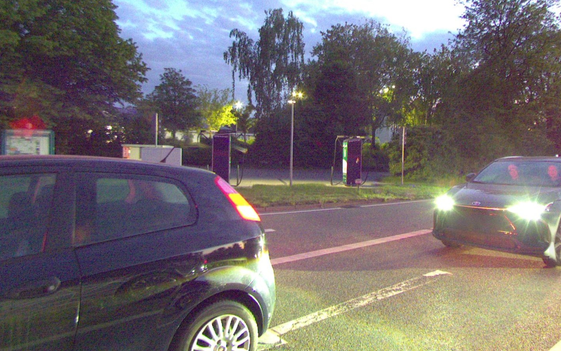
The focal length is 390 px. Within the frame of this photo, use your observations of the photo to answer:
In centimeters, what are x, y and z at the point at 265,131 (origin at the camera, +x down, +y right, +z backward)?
(-379, -128, -3520)

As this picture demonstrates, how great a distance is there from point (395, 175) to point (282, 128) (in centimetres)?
1462

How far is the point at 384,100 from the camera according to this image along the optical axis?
4391 cm

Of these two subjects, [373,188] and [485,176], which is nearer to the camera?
[485,176]

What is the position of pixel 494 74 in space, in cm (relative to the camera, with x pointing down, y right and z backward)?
(-862, 1907, -3343)

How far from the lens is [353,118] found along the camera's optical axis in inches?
1459

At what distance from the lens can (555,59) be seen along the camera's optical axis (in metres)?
32.7

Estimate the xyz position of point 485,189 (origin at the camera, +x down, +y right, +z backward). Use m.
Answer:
(0.21, 3.28, -6.09)

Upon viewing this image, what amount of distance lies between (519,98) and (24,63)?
108ft

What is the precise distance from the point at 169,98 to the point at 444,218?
42550mm

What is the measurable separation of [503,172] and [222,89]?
6668cm

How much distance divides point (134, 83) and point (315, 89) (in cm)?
1943

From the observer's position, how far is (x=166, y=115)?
4455cm

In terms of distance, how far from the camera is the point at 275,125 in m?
35.5

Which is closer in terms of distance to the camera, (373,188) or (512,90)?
(373,188)

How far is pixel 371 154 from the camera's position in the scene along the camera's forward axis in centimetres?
4222

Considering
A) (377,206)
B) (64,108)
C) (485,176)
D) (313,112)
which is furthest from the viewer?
(313,112)

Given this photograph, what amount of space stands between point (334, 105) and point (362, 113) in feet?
11.7

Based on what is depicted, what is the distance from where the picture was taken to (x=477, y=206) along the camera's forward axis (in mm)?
5679

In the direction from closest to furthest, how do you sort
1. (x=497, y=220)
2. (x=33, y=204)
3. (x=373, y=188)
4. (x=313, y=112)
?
(x=33, y=204) → (x=497, y=220) → (x=373, y=188) → (x=313, y=112)

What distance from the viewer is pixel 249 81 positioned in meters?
35.5

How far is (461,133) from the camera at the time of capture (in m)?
28.6

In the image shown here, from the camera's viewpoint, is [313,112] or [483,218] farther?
[313,112]
